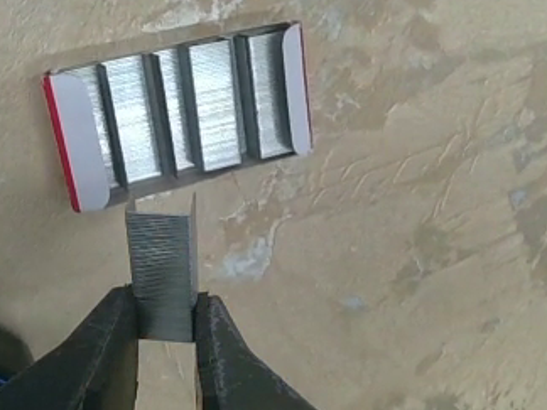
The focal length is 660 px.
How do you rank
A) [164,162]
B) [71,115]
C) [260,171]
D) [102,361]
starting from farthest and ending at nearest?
[260,171] → [164,162] → [71,115] → [102,361]

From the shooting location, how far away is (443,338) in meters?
0.26

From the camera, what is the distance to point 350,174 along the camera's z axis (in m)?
0.22

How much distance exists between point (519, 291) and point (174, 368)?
0.471 feet

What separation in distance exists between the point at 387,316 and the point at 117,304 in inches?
5.54

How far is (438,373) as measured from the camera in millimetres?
269

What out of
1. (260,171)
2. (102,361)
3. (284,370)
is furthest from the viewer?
(284,370)

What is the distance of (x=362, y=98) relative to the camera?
0.697ft

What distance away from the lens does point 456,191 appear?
24.2 centimetres

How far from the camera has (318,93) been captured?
0.673 feet

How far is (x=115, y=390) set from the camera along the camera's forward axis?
94 millimetres

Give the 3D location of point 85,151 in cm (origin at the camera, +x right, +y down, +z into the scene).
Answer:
(-4.9, -1.4, 16.8)

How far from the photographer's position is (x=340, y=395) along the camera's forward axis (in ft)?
0.82

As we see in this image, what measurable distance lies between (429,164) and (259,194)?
6.4 centimetres

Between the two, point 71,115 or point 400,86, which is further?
point 400,86

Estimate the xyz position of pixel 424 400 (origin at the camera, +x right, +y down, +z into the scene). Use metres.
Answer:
(0.060, 0.078, 0.271)

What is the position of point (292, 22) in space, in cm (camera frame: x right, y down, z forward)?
(0.5, -5.1, 18.4)

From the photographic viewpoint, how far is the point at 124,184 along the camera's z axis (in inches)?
7.08

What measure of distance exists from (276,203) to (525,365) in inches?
5.84

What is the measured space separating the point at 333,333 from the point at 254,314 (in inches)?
1.33

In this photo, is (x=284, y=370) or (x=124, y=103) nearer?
(x=124, y=103)
